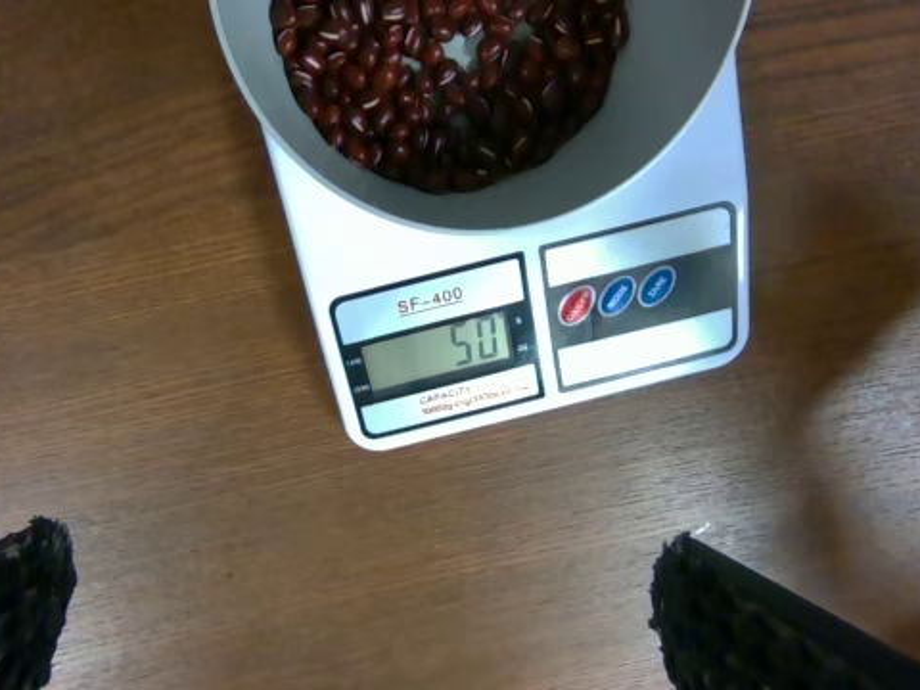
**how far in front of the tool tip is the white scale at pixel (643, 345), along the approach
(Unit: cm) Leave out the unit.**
13.2

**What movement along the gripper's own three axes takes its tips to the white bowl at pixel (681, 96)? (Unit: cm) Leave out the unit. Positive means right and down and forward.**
[7.5, -6.0, 9.1]

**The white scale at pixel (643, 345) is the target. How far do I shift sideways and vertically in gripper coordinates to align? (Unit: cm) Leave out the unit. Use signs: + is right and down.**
[9.8, 2.7]

